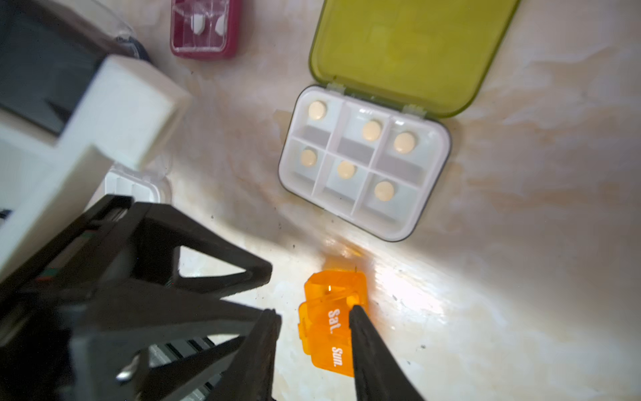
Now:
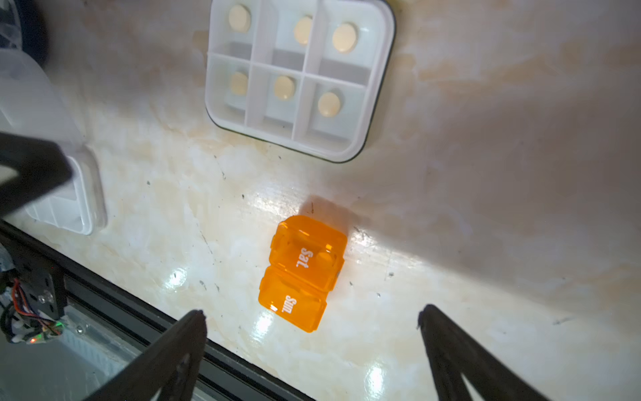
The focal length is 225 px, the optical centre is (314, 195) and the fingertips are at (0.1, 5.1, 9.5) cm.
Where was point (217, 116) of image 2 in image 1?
[286, 180]
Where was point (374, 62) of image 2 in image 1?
[430, 168]
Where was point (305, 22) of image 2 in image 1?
[372, 125]
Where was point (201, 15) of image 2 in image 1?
[284, 100]
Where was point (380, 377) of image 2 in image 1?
out of view
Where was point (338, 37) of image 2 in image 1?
[399, 141]
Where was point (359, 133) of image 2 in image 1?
[410, 223]
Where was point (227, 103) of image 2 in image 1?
[295, 171]
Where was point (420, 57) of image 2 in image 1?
[469, 167]
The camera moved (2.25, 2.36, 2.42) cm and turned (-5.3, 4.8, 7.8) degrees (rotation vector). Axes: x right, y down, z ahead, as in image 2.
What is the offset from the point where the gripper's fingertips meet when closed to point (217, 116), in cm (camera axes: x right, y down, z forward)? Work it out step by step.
Match in image 1: (286, 180)
Lens distortion: small
Without the rotation = (286, 180) rotated by (5.3, -4.8, -7.8) degrees = (263, 164)
Shift in y = 164 − 116 = 48 px
Pixels from centre = 164 − 195 = -31 px
Depth = (focal length × move down − pixels from centre × move ahead) / shift = (225 × 2.36 − (-31) × 2.42) / 48 = (531 − (-75.02)) / 48 = 606.02 / 48 = 12.6 cm
Right of the camera ≈ -5.4 cm
Down from the camera ≈ -4.2 cm
Offset = (right, down, depth) − fingertips = (-5.4, -4.2, 12.6) − (0.1, 5.1, 9.5) = (-5.5, -9.3, 3.1) cm
Between the fingers? no
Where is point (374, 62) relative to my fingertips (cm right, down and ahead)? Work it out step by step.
Match in image 1: (430, 168)
Lens distortion: small, but non-square pixels can throw off triangulation
Estimated depth ≈ 10.0 cm
Right of the camera ≈ 2.7 cm
Down from the camera ≈ -5.5 cm
Offset = (right, down, depth) − fingertips = (2.7, -5.5, 10.0) − (0.1, 5.1, 9.5) = (2.6, -10.6, 0.5) cm
Between the fingers? no
